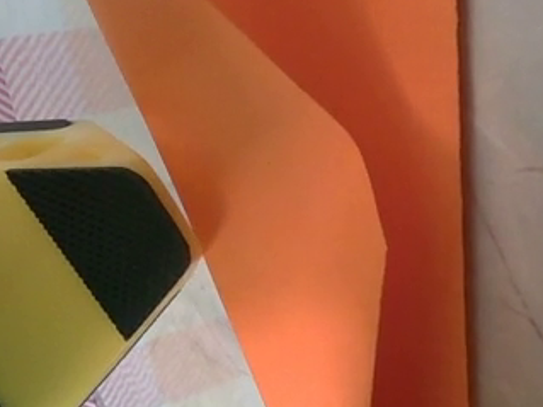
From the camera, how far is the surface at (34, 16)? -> 13.7 in
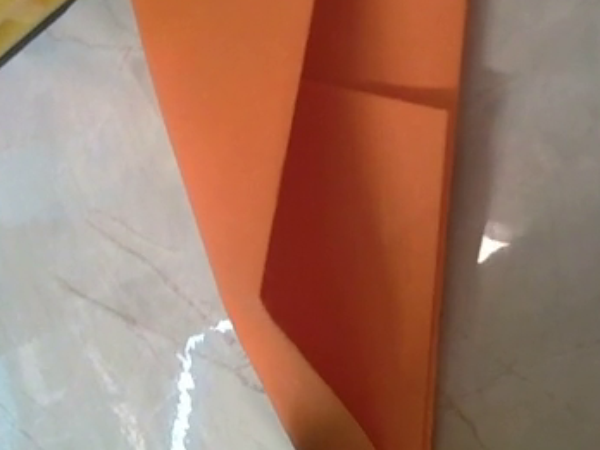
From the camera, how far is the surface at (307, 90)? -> 3.0 in
